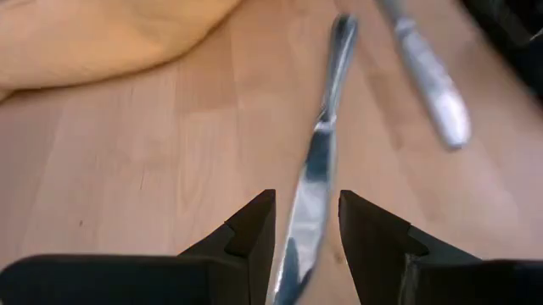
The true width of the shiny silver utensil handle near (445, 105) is 0.022 meters.
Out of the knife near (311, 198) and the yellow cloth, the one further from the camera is the yellow cloth.
